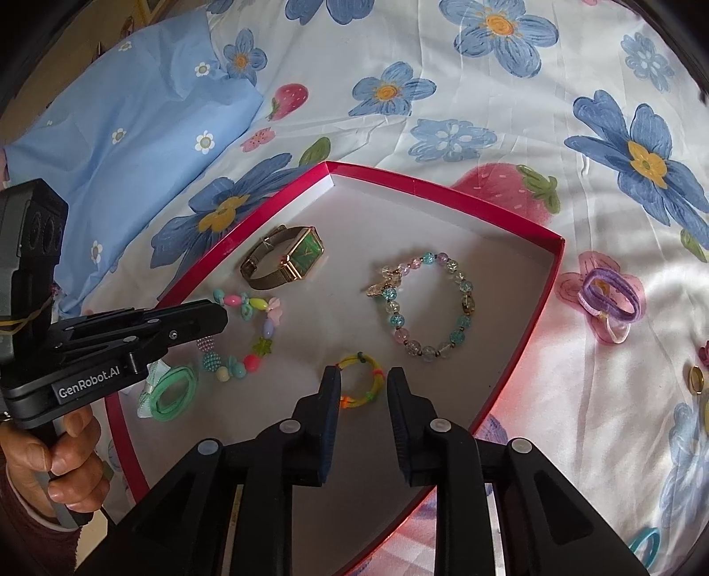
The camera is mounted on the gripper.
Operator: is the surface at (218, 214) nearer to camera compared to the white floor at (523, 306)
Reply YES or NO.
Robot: NO.
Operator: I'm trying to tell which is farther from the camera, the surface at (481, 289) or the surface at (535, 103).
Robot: The surface at (535, 103) is further away.
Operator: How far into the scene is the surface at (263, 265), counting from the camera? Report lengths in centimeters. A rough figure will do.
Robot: I'd estimate 20 centimeters.
